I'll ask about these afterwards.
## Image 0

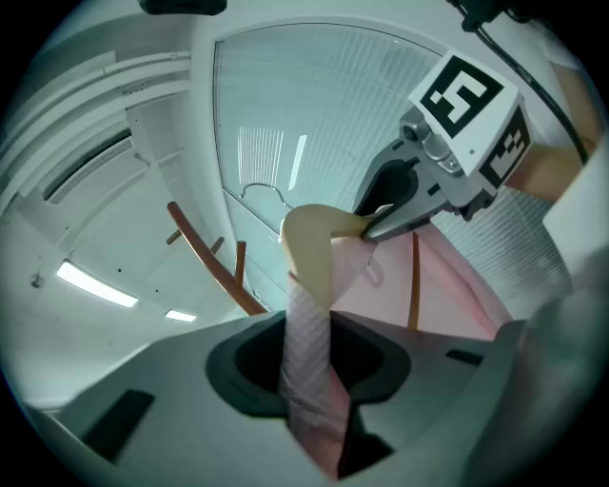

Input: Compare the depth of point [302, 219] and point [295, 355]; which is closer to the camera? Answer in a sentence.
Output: Of point [302, 219] and point [295, 355], the camera is closer to point [295, 355].
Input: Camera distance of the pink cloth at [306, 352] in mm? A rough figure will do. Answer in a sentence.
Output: The pink cloth at [306, 352] is at a depth of 71 millimetres.
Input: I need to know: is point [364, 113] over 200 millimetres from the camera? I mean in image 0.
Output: yep
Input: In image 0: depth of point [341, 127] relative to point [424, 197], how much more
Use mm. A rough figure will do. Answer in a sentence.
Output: The range offset of point [341, 127] beyond point [424, 197] is 248 millimetres.
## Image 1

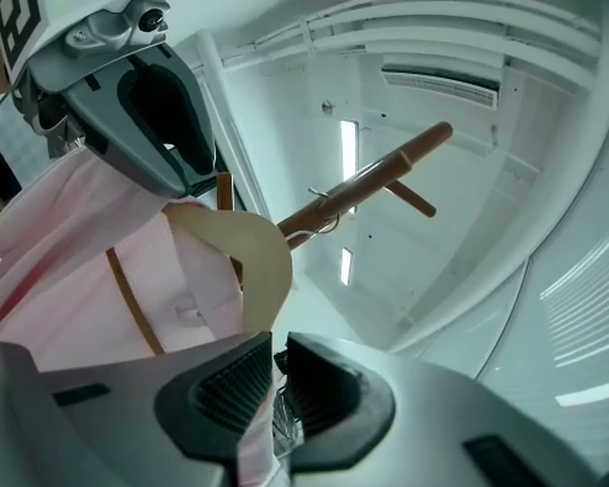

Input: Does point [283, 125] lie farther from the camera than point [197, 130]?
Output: yep
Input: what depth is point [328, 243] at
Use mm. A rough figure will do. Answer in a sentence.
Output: The depth at point [328, 243] is 3420 millimetres.
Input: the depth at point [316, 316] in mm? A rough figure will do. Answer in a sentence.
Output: The camera sees point [316, 316] at a depth of 3298 millimetres.
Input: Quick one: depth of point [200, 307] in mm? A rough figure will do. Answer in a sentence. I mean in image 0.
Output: The camera is separated from point [200, 307] by 2543 millimetres.
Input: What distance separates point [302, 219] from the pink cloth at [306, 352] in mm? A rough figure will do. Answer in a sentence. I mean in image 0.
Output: The segment joining point [302, 219] and the pink cloth at [306, 352] has a length of 98 millimetres.
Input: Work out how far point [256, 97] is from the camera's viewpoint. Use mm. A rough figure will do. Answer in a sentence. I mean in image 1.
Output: Seen from the camera, point [256, 97] lies at a depth of 1623 millimetres.
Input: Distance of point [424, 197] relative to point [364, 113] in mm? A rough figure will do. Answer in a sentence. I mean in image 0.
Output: Between point [364, 113] and point [424, 197], the distance is 367 millimetres.
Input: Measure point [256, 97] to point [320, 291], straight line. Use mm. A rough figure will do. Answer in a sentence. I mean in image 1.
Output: As the crow flies, point [256, 97] to point [320, 291] is 3315 millimetres.
